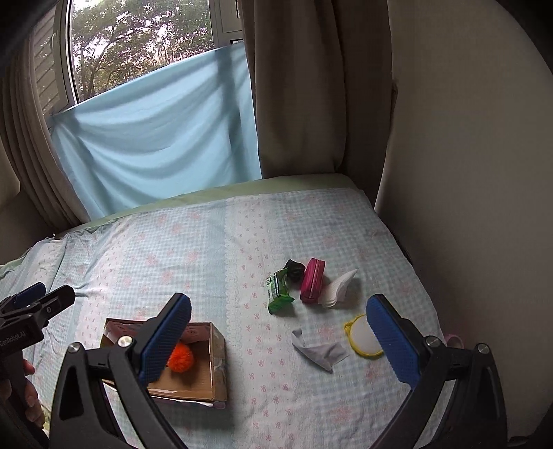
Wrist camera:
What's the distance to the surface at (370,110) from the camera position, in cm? 69.1 centimetres
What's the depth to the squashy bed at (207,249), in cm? 66.7 centimetres
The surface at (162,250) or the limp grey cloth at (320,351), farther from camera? the surface at (162,250)
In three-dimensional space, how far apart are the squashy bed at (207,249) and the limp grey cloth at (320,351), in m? 0.462 metres
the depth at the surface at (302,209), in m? 0.754 metres
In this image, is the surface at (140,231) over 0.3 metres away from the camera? yes
